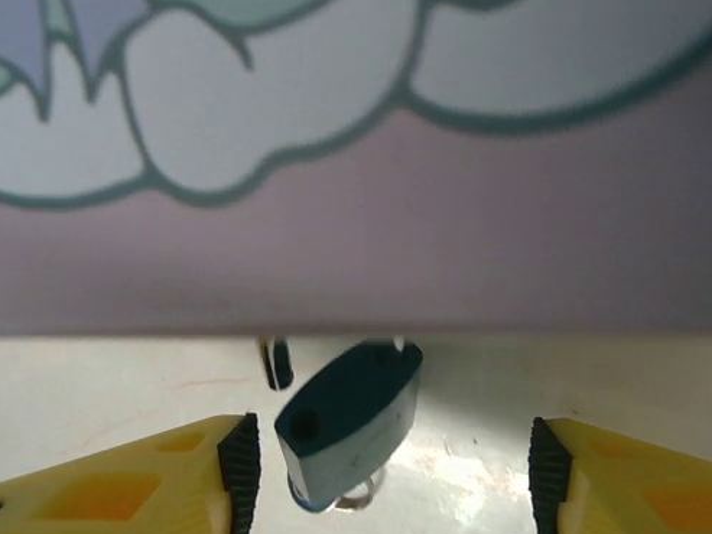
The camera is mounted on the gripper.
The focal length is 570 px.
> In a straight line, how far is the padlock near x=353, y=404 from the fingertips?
0.014 meters from the fingertips.
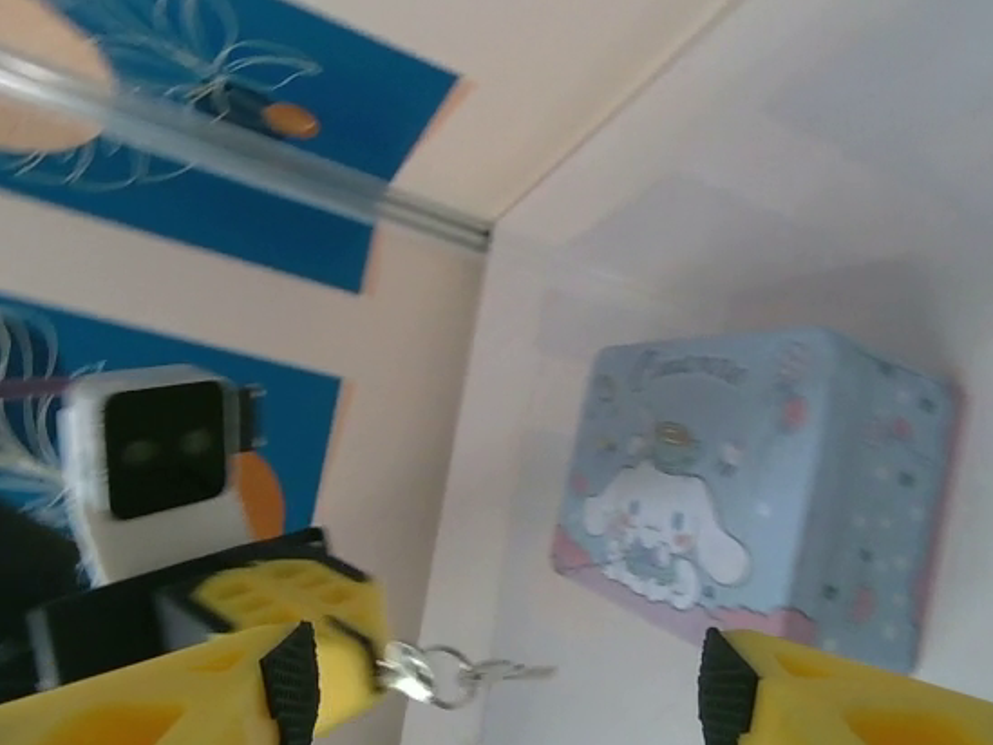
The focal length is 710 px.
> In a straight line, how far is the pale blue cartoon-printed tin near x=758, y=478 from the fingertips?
0.200 meters from the fingertips.
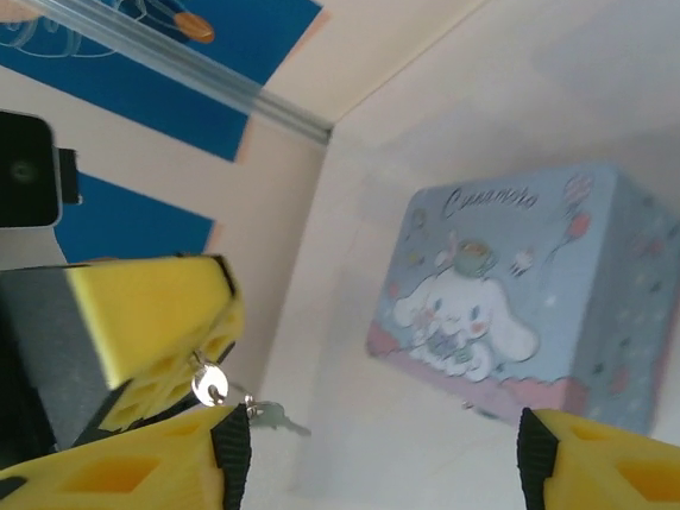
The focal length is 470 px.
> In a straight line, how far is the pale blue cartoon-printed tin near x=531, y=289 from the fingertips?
0.155 meters from the fingertips.
